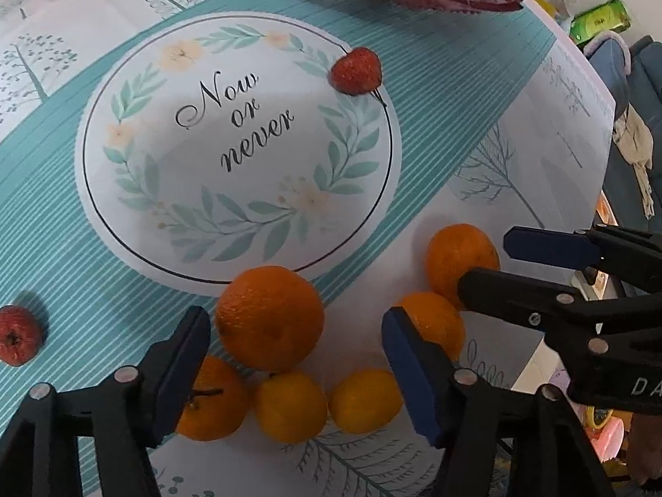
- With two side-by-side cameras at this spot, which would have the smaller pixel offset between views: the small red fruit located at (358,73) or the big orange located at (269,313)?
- The small red fruit.
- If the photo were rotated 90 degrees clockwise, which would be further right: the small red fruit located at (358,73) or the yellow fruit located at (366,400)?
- The small red fruit.
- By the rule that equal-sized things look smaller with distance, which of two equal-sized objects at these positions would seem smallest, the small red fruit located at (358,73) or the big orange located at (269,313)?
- The small red fruit.
